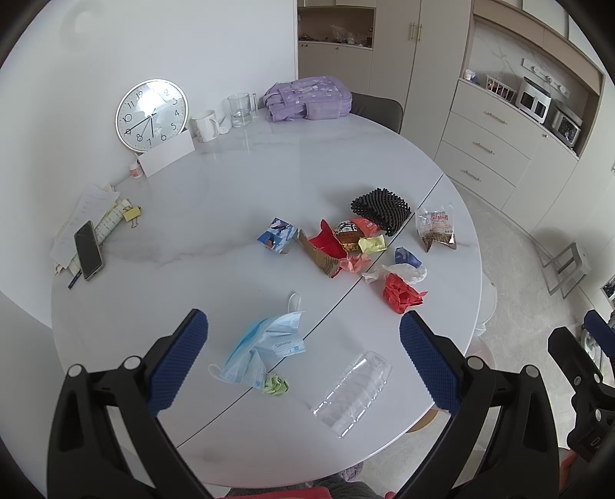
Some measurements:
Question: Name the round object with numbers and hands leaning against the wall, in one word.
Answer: Clock

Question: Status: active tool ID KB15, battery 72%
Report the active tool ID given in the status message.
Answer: KB15

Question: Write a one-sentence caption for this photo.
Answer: A gripper hovers over a white table scattered with wrappers and other litter.

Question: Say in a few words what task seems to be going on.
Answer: Clearing litter off a table

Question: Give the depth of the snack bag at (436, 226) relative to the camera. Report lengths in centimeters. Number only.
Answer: 44.2

